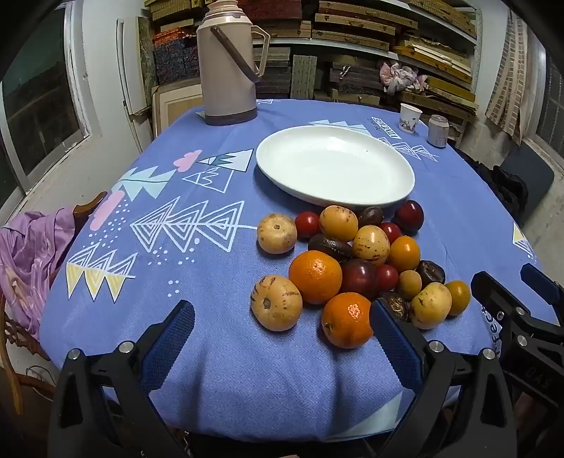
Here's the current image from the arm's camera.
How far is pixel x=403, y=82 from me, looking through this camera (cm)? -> 99.5
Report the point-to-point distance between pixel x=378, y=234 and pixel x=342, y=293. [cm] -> 7.6
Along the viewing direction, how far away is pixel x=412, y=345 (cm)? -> 6.6
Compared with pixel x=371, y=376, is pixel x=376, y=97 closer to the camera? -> No.
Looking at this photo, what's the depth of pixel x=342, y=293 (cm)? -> 16.5
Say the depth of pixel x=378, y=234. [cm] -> 19.9
